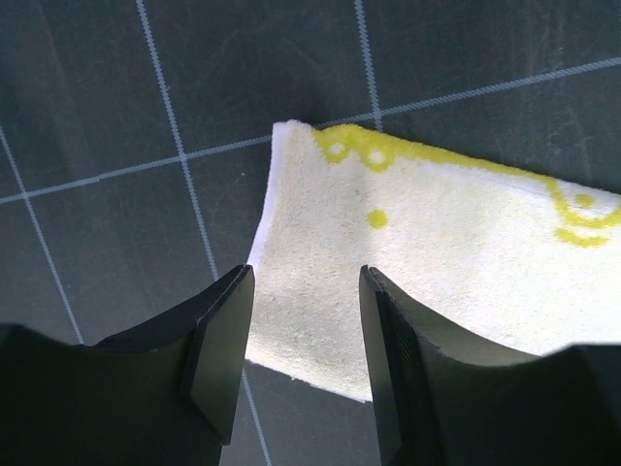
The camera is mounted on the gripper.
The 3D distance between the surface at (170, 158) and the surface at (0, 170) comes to 11.4 centimeters.
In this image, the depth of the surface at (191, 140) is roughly 20.0 centimeters.
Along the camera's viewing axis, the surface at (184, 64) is 19.1 centimeters out.
